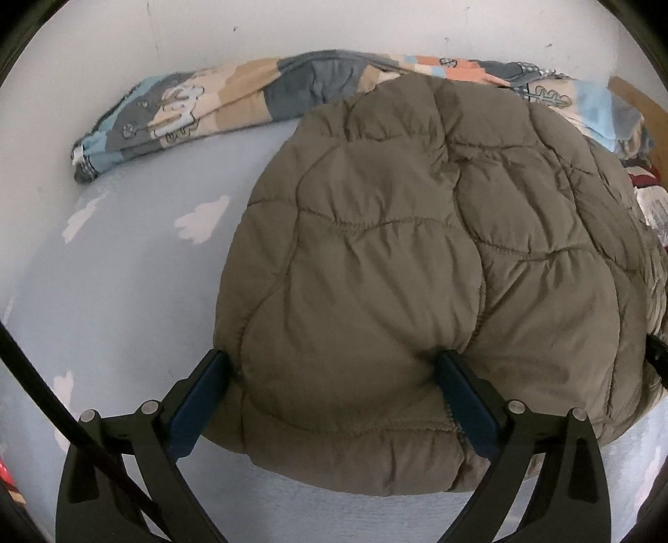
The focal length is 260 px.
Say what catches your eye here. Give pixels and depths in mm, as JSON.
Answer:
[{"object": "pale blue bed sheet", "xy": [125, 292], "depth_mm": 219}, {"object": "olive quilted puffer jacket", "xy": [417, 250], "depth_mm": 111}]

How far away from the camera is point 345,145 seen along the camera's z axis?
16.7 centimetres

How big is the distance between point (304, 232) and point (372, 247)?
0.114 ft

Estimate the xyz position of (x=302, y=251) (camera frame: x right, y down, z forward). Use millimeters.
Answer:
(-14, -13, 119)

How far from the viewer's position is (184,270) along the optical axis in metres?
0.230

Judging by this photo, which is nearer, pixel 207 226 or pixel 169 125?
pixel 207 226

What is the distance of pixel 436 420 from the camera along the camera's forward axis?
86 millimetres

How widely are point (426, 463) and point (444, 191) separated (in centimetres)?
13.4

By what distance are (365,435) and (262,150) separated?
0.409m

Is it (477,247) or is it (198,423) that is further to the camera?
(477,247)

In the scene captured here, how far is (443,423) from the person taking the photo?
0.085 meters

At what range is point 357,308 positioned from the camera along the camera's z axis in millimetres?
103

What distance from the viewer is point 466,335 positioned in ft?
0.330

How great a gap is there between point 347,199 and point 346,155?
4.7 cm

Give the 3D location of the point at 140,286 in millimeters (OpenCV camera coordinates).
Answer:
(-207, 9, 222)

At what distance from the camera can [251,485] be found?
0.122m

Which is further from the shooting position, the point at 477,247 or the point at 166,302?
the point at 166,302

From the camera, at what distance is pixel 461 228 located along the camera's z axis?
0.382 feet
